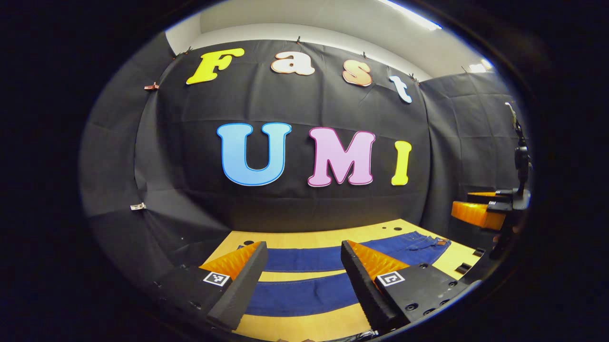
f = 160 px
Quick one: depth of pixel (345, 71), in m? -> 0.649m.
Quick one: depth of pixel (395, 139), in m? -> 0.790m.
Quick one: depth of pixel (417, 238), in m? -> 0.590m.
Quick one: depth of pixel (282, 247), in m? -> 0.643m.
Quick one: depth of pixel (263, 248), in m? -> 0.135m.
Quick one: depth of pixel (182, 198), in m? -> 0.623m.
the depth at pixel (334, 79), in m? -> 0.646m.
